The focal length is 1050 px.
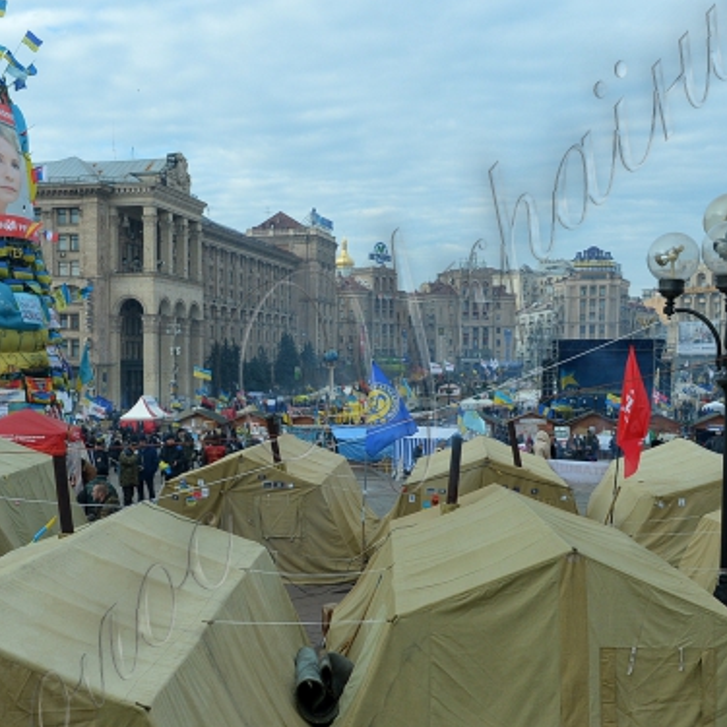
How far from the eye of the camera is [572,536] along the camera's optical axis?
7106 mm

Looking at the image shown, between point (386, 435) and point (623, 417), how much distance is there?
13989 millimetres

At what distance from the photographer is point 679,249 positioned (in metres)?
9.65

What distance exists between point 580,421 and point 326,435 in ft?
27.2

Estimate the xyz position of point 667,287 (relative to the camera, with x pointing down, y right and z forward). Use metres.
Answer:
(-0.65, 2.65, 9.38)

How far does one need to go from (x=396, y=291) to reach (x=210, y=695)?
48.2 m

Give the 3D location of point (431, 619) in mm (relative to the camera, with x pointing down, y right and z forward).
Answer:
(1496, 395, 6100)

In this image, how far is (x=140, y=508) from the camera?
8.82 metres

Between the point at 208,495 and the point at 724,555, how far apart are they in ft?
27.9

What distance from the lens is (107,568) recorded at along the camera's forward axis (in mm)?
6829

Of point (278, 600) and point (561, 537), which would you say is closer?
point (561, 537)

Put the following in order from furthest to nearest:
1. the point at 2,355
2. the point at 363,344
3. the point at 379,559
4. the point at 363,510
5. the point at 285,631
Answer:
the point at 363,344 > the point at 2,355 > the point at 363,510 > the point at 379,559 > the point at 285,631

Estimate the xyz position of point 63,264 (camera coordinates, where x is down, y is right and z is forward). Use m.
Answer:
(-7.50, -22.79, 78.62)

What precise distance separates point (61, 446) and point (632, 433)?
5945 mm

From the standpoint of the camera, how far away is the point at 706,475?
50.0ft

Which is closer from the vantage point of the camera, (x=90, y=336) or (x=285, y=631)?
(x=285, y=631)

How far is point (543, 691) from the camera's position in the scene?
19.7 ft

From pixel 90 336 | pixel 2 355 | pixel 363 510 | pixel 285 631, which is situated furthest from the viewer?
pixel 90 336

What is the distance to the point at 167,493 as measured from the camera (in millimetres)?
15129

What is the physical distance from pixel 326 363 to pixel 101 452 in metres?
51.5

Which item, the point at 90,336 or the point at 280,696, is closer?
the point at 280,696

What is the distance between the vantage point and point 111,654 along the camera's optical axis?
207 inches

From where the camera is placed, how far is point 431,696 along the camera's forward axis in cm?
605
